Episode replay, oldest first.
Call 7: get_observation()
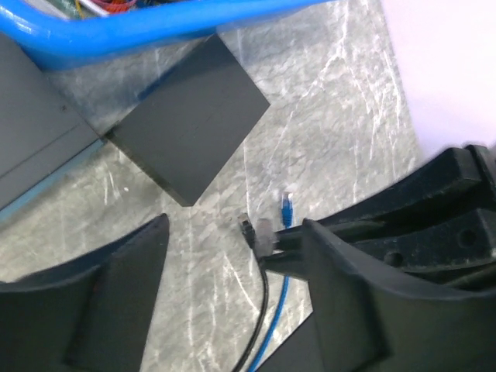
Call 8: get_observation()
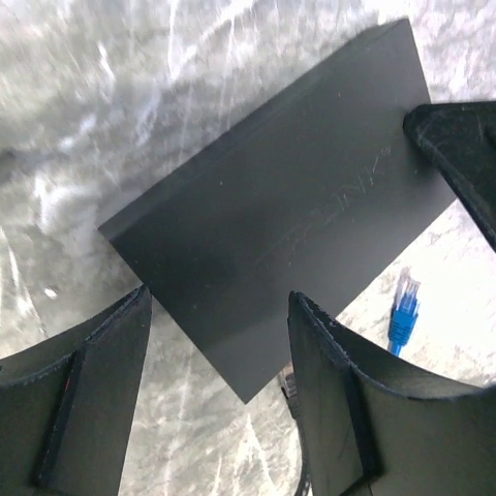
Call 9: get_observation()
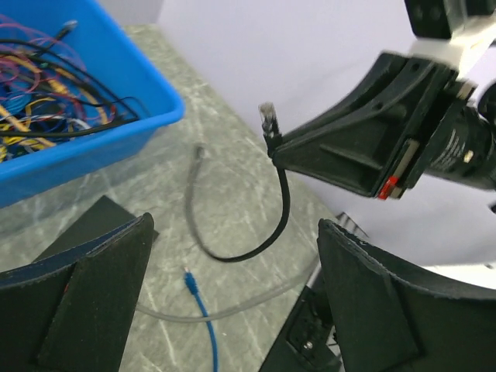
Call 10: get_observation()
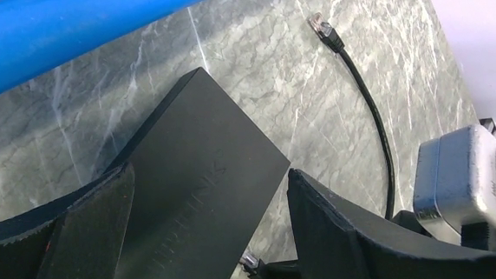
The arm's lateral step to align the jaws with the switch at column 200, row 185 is nine millimetres left.
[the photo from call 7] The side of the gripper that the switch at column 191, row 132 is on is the left.
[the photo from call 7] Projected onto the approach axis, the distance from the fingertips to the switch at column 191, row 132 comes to one hundred forty-nine millimetres.
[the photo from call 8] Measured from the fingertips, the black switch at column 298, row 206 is fifty-three millimetres away.
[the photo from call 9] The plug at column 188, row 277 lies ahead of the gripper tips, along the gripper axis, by one hundred four millimetres.
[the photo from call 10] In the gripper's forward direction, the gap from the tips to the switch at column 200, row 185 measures twenty-seven millimetres.
